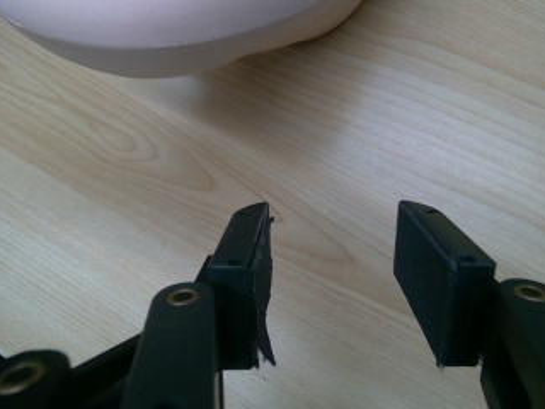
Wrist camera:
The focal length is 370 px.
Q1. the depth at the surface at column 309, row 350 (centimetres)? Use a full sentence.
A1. From the lens, the surface at column 309, row 350 is about 17.0 centimeters away.

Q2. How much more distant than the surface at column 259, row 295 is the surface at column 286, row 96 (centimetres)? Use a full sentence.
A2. With the surface at column 259, row 295 set to zero depth, the surface at column 286, row 96 sits at 12.3 centimeters.

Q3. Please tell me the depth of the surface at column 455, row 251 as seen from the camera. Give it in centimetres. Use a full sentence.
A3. In camera coordinates, the surface at column 455, row 251 has a depth of 7.4 centimeters.

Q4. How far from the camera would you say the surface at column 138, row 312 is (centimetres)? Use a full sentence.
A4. Seen from the camera, the surface at column 138, row 312 lies at a depth of 18.3 centimeters.

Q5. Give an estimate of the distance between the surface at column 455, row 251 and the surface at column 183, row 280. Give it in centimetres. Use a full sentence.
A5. Going straight from the surface at column 455, row 251 to the surface at column 183, row 280 covers 14.0 centimeters.

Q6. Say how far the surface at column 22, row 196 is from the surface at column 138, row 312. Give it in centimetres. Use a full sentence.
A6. From the surface at column 22, row 196 to the surface at column 138, row 312 it is 9.1 centimeters.

